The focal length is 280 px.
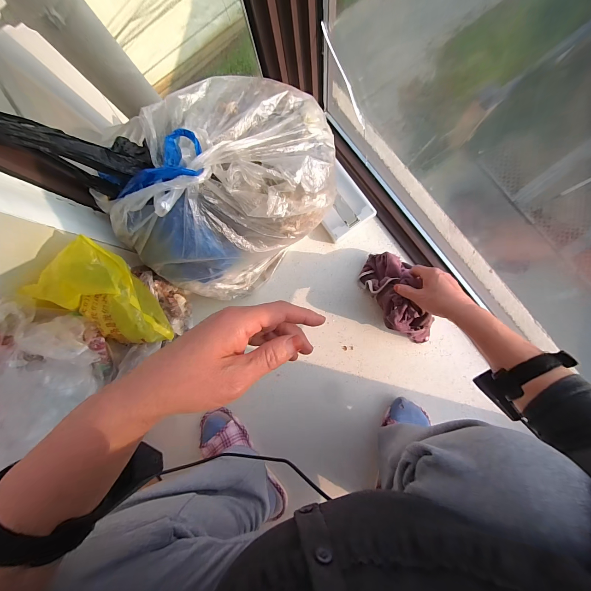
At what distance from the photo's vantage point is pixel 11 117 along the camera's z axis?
0.334m

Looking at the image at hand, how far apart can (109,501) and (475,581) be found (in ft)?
0.856

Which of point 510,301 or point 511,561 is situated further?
point 510,301

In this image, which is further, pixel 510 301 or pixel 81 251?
pixel 510 301

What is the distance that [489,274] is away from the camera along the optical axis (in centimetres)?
59.6

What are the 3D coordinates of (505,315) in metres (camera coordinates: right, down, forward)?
(0.445, 0.042, 0.587)

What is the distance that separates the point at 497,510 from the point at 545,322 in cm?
58.5

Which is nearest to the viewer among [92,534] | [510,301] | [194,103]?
[92,534]

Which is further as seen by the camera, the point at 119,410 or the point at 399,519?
the point at 399,519

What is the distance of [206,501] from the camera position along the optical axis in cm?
38.8

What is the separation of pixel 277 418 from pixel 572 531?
19.98 inches

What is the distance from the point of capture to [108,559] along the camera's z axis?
0.260 m

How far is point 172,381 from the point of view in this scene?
18.1 cm

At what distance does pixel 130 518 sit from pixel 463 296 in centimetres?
50.8

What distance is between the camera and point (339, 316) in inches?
24.24

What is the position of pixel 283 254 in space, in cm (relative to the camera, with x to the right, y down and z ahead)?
(-2.7, -9.0, 60.4)

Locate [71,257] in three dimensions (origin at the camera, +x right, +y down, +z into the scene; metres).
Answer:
(-0.297, -0.050, 0.366)

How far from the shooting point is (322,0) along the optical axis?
0.382 m

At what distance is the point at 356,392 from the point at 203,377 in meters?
0.487

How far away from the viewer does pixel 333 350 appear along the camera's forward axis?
61.4cm

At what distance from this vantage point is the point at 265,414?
62.6cm

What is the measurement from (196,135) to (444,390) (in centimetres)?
65.0

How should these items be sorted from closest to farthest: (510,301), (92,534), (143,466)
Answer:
(143,466) → (92,534) → (510,301)
